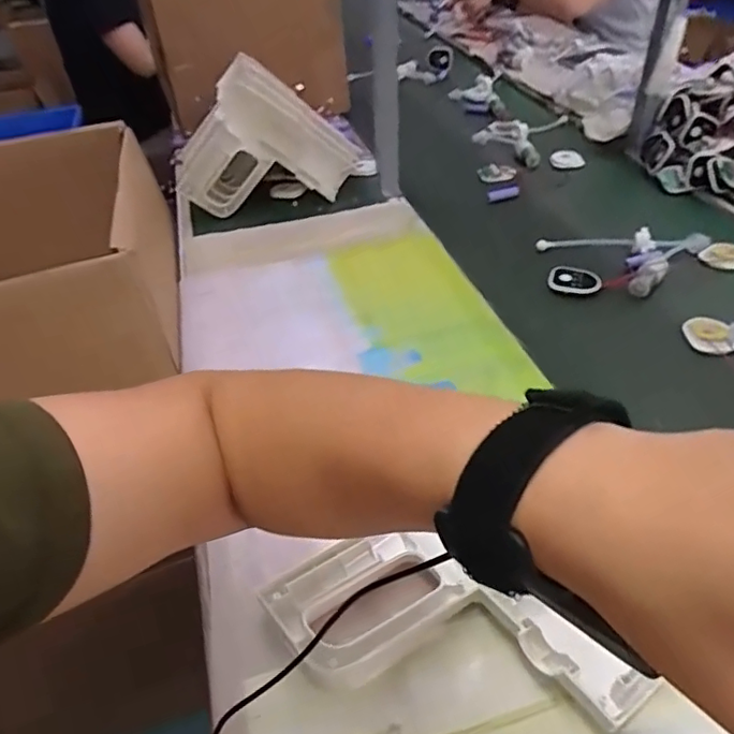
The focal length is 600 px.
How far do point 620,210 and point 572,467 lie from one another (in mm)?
888

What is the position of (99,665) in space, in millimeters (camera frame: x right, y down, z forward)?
(-410, 459, 893)

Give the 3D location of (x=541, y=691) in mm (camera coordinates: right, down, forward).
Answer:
(110, 205, 370)

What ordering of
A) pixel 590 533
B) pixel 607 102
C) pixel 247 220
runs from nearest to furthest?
pixel 590 533 → pixel 247 220 → pixel 607 102

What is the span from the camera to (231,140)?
2.845ft

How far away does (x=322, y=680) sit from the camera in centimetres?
37.9

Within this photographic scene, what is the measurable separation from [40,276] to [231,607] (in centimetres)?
33.0

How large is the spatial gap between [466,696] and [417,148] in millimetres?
930

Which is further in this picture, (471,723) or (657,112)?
(657,112)

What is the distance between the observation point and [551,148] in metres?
1.05

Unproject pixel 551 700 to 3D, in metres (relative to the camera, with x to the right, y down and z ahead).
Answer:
(0.115, 0.208, 0.366)

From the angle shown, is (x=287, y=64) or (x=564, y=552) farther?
(x=287, y=64)

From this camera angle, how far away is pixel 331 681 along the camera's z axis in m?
0.38

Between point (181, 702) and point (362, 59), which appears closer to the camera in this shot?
point (181, 702)

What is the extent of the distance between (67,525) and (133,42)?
61.29 inches

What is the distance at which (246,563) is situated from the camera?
0.44 metres

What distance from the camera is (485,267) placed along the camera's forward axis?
96.2cm

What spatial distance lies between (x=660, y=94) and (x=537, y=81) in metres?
0.48

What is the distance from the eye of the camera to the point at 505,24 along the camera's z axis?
1.63 metres

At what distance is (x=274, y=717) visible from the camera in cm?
36.6

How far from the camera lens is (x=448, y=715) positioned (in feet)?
1.19

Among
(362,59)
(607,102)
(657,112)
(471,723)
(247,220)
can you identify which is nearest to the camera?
(471,723)

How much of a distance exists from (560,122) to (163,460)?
1101 mm
